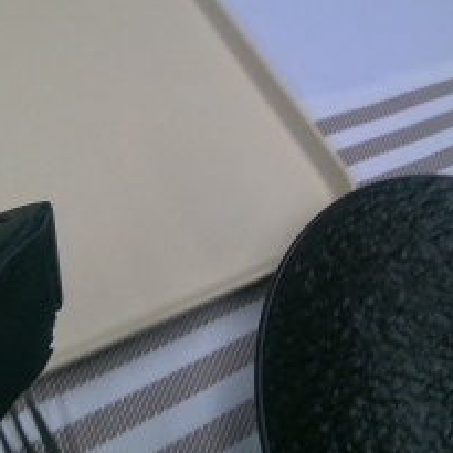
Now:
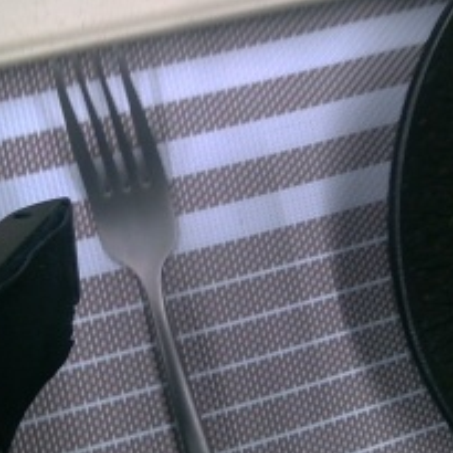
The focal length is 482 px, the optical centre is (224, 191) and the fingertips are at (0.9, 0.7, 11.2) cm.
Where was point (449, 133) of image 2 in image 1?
[298, 390]
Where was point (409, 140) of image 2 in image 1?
[265, 404]
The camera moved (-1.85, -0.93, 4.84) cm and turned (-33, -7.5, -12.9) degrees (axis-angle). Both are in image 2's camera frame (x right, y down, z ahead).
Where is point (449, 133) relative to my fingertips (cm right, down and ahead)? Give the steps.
In image 1: (298, 390)
Lens distortion: small
Without the rotation = (298, 390) rotated by (33, 7.5, 12.9) degrees = (344, 122)
Disparity in x = 344 - 449 = -105 px
Pixels from centre = 344 - 224 = 120 px
Depth = (focal length * move right - pixels from centre * move ahead) / disparity = (482 * (-1.85) - 120 * 4.84) / (-105) = (-891.7 - 580.8) / (-105) = -1472.5 / (-105) = 14.0 cm
Right of the camera = (x - centre x) * depth / focal length = (449 - 224) * 14.0 / 482 = 6.5 cm
Down from the camera = (y - centre y) * depth / focal length = (133 - 191) * 14.0 / 482 = -1.7 cm
Offset = (right, down, depth) - fingertips = (6.5, -1.7, 14.0) - (0.9, 0.7, 11.2) = (5.6, -2.4, 2.8) cm
Would closing now pinch that exact spot? no
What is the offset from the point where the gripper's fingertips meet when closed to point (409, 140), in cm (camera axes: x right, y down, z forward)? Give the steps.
In image 1: (265, 404)
Lens distortion: small
Without the rotation = (265, 404) rotated by (33, 7.5, 12.9) degrees = (310, 127)
Disparity in x = 310 - 409 = -99 px
Pixels from centre = 310 - 224 = 86 px
Depth = (focal length * move right - pixels from centre * move ahead) / disparity = (482 * (-1.85) - 86 * 4.84) / (-99) = (-891.7 - 416.24) / (-99) = -1307.94 / (-99) = 13.2 cm
Right of the camera = (x - centre x) * depth / focal length = (409 - 224) * 13.2 / 482 = 5.1 cm
Down from the camera = (y - centre y) * depth / focal length = (140 - 191) * 13.2 / 482 = -1.4 cm
Offset = (right, down, depth) - fingertips = (5.1, -1.4, 13.2) - (0.9, 0.7, 11.2) = (4.2, -2.1, 2.0) cm
Would closing now pinch that exact spot? no
